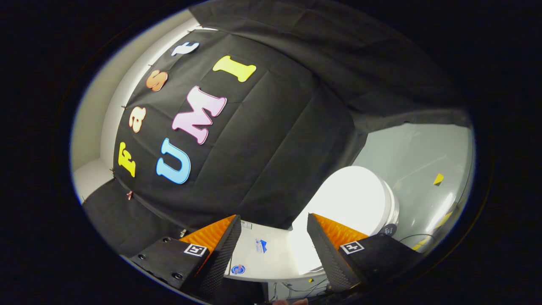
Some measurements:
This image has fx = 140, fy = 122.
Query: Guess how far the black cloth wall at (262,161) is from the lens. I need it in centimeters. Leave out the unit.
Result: 88.2
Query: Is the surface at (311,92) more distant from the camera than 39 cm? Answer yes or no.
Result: yes
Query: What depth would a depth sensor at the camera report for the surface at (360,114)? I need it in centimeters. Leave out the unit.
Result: 90.1
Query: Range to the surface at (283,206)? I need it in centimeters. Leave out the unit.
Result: 100.8
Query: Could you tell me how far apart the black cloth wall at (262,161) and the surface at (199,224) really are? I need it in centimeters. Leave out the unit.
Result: 87.3
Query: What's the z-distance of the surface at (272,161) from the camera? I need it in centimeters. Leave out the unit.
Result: 89.2
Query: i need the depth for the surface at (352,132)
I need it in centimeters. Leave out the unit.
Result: 95.4
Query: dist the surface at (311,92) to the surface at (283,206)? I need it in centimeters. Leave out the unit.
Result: 97.1
